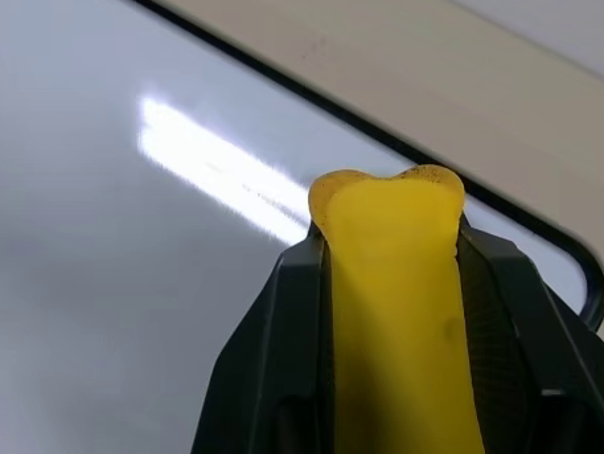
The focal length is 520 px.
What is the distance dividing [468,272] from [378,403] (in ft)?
0.087

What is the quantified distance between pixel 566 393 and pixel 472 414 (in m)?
0.024

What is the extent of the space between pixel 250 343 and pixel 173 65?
9.3cm

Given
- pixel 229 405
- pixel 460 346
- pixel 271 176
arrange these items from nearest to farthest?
pixel 229 405
pixel 460 346
pixel 271 176

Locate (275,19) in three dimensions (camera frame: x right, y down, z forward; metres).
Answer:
(-0.007, -0.057, 0.142)

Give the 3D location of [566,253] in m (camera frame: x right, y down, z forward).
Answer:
(0.065, 0.007, 0.124)

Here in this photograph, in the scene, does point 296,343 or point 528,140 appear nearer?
point 296,343

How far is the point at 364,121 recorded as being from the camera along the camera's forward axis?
13.4cm

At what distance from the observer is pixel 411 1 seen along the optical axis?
0.149 m

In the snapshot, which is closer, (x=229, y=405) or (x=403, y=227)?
(x=229, y=405)

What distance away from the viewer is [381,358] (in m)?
0.088

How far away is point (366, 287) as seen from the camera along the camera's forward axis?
0.092 metres

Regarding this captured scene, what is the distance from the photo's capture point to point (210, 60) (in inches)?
5.43

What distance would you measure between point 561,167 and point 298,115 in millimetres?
71

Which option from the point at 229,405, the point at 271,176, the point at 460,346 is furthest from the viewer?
the point at 271,176

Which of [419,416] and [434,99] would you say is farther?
[434,99]

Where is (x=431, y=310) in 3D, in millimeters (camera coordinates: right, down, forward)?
(23, 15, 91)

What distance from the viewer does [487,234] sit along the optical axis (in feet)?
0.305

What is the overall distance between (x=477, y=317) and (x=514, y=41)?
0.101 m

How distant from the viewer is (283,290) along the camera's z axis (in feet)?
0.248

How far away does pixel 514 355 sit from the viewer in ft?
0.215

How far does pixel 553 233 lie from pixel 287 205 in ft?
0.218

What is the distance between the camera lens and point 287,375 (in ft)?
0.213
